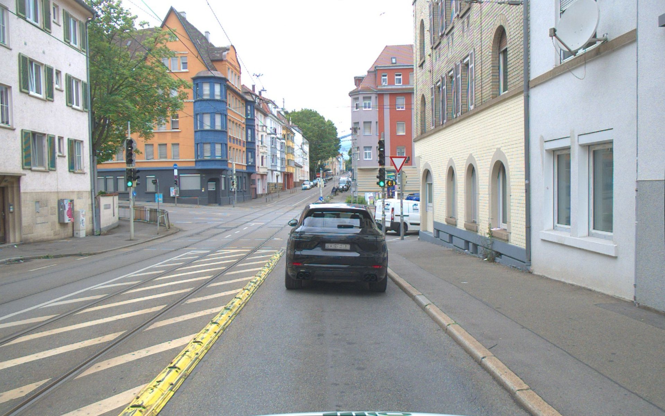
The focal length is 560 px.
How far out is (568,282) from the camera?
1039 cm

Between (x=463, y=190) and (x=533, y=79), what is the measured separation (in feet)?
21.3

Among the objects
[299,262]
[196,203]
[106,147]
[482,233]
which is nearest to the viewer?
[299,262]

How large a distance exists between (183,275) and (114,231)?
21107 millimetres

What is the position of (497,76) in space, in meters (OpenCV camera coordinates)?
(4.23, -3.25, 14.81)

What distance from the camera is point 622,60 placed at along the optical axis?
8.53 metres

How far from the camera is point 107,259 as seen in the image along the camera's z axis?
17.4 meters

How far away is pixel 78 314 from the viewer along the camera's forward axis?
824cm

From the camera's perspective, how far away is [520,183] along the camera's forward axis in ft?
42.2

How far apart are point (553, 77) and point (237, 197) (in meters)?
67.9

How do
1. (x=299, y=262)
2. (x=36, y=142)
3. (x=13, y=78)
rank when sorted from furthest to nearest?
(x=36, y=142) > (x=13, y=78) > (x=299, y=262)

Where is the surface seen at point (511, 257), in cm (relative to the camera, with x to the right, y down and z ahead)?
(418, 122, 1350)

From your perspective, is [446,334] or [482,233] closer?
[446,334]

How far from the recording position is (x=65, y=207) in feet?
83.2

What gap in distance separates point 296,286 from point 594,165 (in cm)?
574

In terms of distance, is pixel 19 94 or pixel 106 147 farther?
pixel 106 147

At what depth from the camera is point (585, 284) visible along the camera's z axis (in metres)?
9.77

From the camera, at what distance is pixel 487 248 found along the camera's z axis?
49.8 ft

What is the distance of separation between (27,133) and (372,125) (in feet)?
192

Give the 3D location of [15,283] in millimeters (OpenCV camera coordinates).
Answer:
(-7035, 1630, 12193)

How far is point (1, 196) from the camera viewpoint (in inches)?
853

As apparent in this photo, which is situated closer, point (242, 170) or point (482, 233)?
point (482, 233)

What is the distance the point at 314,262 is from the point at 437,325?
2914 mm
